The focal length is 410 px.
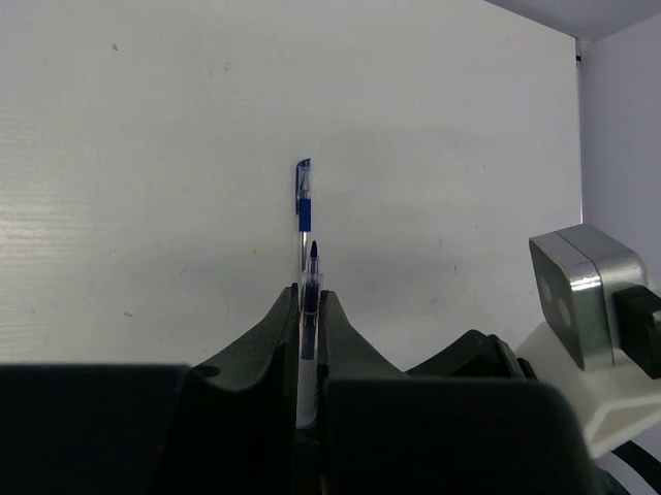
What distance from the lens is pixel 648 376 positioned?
12.9 centimetres

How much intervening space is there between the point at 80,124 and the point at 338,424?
0.320 metres

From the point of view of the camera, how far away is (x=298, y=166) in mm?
360

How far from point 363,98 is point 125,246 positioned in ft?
0.845

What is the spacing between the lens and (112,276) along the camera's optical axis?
0.949ft

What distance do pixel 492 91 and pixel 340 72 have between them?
0.732 ft

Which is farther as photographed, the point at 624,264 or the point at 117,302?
the point at 117,302

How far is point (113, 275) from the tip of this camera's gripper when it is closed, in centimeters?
20.5

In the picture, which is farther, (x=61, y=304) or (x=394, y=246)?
(x=394, y=246)

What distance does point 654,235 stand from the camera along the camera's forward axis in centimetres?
57.3

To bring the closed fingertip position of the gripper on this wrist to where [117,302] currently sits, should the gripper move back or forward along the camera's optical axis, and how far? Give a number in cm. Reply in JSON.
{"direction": "forward", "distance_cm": 14.1}

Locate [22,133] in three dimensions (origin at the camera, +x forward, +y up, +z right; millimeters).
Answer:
(263, 77, -202)

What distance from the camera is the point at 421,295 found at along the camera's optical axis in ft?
1.435

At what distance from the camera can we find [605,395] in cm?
13.5

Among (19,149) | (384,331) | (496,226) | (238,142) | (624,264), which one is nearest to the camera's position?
(624,264)

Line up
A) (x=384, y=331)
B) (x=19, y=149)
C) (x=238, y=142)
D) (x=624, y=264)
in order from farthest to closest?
(x=384, y=331) > (x=238, y=142) > (x=19, y=149) > (x=624, y=264)

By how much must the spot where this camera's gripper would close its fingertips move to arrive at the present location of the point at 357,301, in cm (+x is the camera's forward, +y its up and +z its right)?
(24.6, -3.3, 3.4)

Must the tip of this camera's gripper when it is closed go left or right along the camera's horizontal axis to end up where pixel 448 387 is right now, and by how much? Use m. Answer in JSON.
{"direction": "right", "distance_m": 0.016}

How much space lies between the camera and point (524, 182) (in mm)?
528

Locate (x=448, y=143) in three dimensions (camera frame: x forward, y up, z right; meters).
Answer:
(0.459, 0.121, 0.136)

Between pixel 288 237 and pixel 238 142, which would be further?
pixel 288 237

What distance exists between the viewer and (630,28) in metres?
0.590

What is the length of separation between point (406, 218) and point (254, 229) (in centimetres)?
16.8

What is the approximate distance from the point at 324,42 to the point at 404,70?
97 millimetres

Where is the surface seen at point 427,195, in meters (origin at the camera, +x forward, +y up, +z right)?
(0.441, 0.060, 0.107)

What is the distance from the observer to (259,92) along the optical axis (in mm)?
345
